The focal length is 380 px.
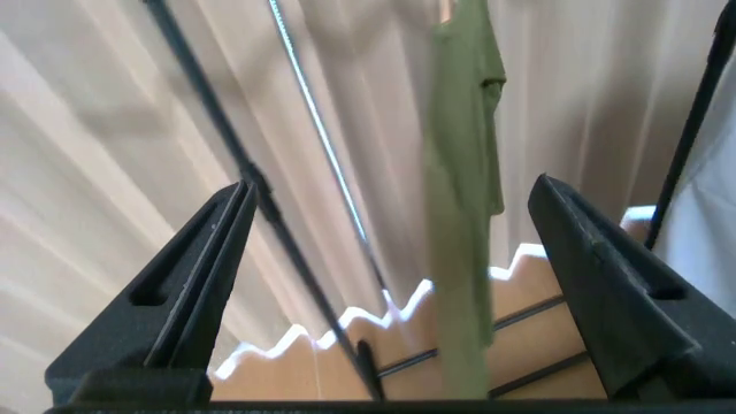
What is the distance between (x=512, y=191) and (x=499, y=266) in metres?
0.32

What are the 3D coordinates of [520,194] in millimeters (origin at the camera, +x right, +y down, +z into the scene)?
(384, -29, 929)

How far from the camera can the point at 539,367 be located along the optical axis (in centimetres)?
100.5

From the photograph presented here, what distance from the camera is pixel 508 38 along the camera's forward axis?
0.64m

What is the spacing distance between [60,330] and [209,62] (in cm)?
79.4

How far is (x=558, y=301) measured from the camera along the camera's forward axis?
111.5 cm

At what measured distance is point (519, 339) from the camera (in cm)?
106.7

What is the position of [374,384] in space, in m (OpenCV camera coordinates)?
(0.023, 0.495, 1.033)

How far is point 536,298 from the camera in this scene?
112.5cm

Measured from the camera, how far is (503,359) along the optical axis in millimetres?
1043

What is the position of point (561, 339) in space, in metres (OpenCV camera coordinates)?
(0.547, 0.374, 1.038)

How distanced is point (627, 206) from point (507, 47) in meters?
0.73

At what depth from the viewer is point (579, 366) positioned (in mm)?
988

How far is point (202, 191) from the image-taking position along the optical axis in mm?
726

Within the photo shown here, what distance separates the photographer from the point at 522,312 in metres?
1.11
